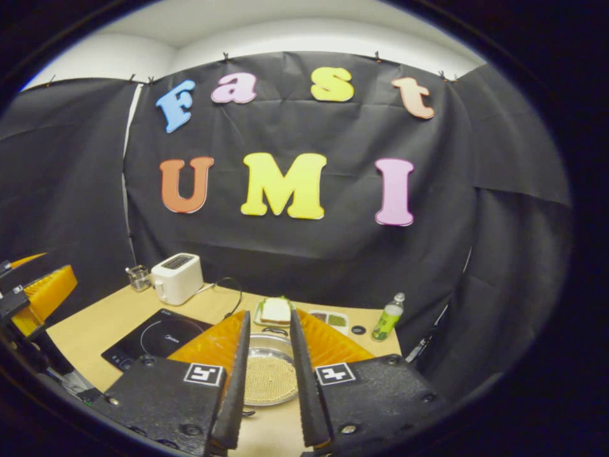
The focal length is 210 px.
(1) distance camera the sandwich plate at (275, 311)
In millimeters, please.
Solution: 642
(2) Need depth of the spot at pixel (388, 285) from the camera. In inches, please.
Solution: 33.1
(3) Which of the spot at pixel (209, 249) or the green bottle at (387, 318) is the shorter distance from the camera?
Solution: green bottle at (387, 318)
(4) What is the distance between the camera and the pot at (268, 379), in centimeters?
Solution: 37.9
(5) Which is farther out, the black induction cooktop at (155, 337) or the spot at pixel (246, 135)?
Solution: spot at pixel (246, 135)
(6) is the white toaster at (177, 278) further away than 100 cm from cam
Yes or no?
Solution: no
